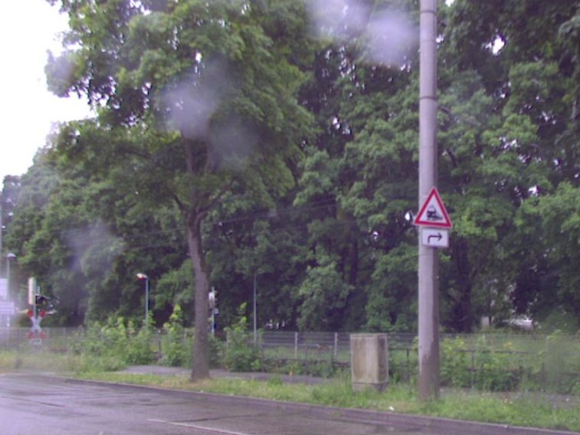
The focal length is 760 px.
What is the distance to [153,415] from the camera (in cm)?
1371

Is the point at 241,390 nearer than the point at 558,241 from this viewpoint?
Yes

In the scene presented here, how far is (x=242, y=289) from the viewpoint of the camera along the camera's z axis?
4151 centimetres

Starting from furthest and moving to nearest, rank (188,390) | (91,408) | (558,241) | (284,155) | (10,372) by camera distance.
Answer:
(558,241) → (10,372) → (284,155) → (188,390) → (91,408)

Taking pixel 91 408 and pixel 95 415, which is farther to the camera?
pixel 91 408

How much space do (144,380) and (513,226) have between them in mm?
19233

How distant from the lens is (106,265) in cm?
5990

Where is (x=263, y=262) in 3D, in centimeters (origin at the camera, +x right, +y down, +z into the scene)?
(-129, 219, 3806)

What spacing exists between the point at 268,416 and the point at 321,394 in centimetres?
148

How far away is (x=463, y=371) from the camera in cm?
1798

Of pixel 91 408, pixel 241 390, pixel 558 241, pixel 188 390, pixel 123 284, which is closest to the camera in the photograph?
pixel 91 408

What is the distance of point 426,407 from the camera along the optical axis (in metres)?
13.2

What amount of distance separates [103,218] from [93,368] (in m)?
28.7

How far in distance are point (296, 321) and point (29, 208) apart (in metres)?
31.5

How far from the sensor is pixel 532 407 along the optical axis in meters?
12.1

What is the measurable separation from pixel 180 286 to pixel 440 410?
1392 inches

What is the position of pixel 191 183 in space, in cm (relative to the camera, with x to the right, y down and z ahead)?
(-229, -74, 1845)

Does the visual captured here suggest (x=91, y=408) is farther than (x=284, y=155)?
No

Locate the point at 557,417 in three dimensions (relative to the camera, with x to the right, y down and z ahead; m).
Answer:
(4.20, 3.03, 11.48)

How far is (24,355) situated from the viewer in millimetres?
30883

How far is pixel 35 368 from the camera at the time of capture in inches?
1078

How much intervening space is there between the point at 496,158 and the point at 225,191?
55.9 feet

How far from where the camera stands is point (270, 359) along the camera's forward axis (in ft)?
76.4
